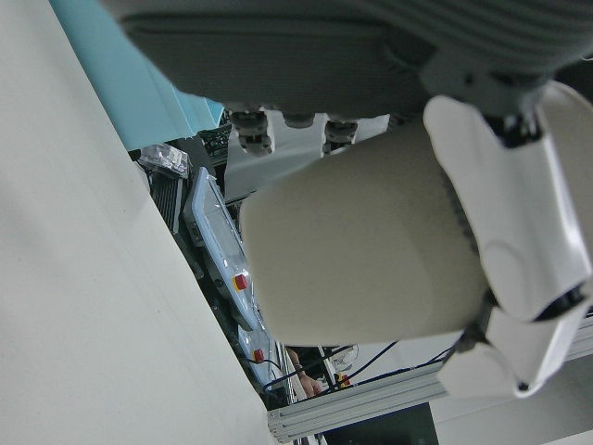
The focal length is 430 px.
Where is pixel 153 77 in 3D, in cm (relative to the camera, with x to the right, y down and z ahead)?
(-17.3, -17.1, 51.1)

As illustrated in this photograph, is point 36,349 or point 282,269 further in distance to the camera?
point 36,349

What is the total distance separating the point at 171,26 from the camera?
7.7 cm

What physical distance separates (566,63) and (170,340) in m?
0.503

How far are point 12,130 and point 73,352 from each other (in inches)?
7.23

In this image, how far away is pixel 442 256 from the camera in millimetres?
105

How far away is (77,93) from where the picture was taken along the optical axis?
46.6 centimetres

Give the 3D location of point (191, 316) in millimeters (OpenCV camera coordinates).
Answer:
(-146, 131, 587)

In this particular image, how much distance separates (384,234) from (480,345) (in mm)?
34

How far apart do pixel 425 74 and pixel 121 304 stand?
413mm

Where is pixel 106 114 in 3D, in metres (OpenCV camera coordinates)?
(-0.233, -0.129, 0.519)

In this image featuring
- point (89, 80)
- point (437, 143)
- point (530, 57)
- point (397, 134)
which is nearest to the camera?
point (530, 57)

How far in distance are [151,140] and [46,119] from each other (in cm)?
16.5

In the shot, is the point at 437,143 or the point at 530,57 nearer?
the point at 530,57

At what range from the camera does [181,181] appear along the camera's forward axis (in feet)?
2.645

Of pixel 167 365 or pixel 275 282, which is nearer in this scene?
pixel 275 282

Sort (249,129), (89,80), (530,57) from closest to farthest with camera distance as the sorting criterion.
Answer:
1. (530,57)
2. (249,129)
3. (89,80)

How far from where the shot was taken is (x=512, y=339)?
3.61 inches

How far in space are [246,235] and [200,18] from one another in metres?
0.063

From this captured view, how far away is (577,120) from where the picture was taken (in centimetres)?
9.9

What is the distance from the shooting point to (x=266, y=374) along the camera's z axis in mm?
1089

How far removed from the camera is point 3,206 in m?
0.307

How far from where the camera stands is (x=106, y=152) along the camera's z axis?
1.606 ft
